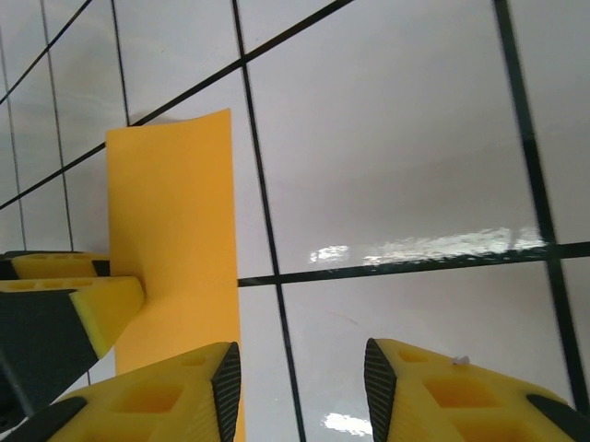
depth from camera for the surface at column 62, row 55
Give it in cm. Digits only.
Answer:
27.3
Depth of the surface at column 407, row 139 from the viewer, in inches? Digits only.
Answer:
4.8
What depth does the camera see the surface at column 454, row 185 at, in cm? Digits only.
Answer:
11.5
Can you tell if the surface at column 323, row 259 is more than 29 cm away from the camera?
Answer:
No
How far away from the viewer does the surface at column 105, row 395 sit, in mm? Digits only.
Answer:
64
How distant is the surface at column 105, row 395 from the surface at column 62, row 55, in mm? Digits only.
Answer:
299
